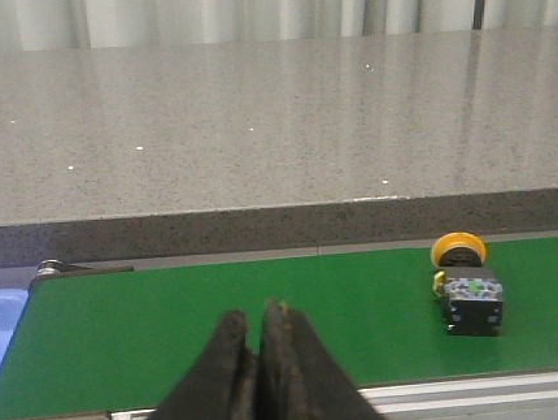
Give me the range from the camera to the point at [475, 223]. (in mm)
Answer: 563 mm or so.
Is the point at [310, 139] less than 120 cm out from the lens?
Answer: yes
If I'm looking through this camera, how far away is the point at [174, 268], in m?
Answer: The camera is 0.50 m from the point at [174, 268].
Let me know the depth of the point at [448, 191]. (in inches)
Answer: 22 in or so.
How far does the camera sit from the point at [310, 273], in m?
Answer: That's 0.49 m.
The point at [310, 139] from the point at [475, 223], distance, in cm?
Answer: About 20 cm apart.
